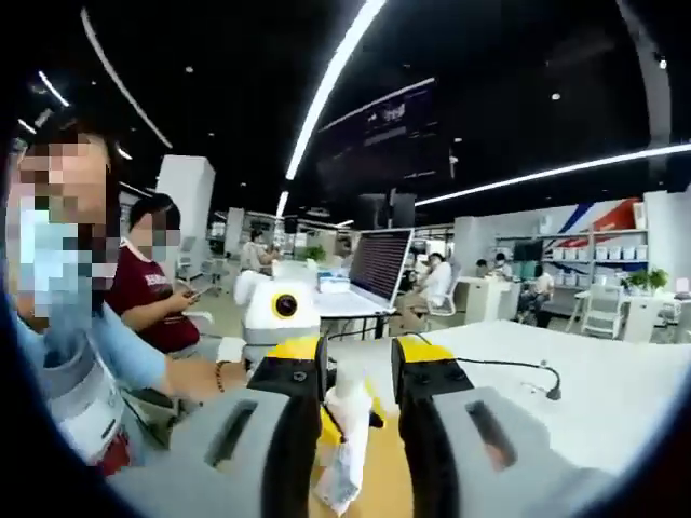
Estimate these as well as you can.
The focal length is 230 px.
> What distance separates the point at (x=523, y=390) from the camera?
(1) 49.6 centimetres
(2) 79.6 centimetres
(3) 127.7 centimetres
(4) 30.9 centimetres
4
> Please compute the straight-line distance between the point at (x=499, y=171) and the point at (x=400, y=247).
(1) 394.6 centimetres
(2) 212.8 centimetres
1
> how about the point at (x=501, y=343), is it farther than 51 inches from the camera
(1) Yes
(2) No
2
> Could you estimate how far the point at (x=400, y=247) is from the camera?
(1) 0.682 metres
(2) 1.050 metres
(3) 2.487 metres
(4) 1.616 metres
1
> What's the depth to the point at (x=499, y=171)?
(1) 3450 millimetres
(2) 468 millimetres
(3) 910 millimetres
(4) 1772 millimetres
1
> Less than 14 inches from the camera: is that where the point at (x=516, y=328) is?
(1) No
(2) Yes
1
